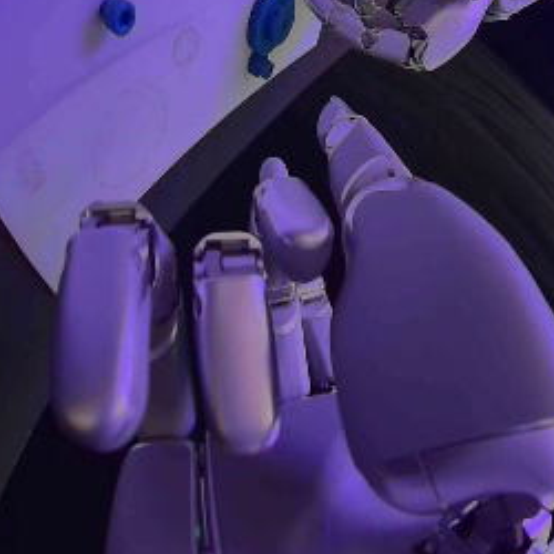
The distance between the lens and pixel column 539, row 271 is 34.8 in.
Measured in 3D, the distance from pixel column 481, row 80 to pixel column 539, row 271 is 49.2 in.
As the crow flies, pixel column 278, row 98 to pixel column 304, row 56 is 2.6 in.
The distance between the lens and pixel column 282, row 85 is 15.2 in.
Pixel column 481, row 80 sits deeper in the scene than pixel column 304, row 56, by 42.6 in.
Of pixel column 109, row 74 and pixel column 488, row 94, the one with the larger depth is pixel column 488, row 94.
